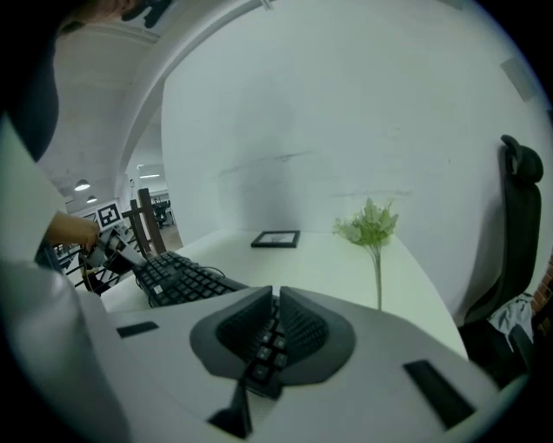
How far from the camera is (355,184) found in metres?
0.384

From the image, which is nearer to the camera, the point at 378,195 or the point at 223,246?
the point at 378,195

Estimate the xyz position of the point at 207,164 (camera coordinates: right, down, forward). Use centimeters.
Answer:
(-36.5, -30.3, 61.5)

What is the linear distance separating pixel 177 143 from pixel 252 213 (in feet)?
2.414

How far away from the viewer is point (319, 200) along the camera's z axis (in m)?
0.449

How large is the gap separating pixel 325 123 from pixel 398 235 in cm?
44.4

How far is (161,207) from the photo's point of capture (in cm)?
400.1

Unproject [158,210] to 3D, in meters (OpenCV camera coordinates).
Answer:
(-4.460, -0.426, 3.989)

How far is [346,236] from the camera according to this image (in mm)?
387

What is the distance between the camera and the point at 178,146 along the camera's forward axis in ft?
2.222

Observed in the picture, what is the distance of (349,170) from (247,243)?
0.436 m

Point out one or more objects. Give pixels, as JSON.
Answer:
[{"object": "dark chair", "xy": [520, 225]}, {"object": "keyboard", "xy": [181, 281]}]

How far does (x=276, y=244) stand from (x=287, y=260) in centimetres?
8.8

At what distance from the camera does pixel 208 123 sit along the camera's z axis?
21.30 inches

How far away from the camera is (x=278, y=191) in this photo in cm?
50.3

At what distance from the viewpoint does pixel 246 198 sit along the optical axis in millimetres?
575

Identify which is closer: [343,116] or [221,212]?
[343,116]

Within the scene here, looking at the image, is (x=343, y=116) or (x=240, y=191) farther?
(x=240, y=191)
